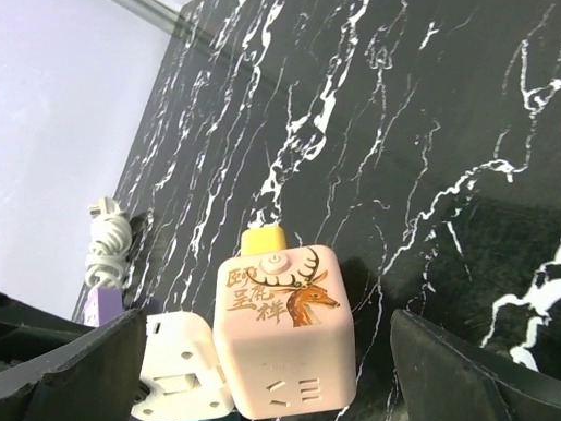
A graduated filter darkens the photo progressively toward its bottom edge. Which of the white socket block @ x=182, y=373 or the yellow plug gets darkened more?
the white socket block
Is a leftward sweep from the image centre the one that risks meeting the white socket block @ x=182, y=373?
yes
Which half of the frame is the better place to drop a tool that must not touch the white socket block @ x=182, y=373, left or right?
right
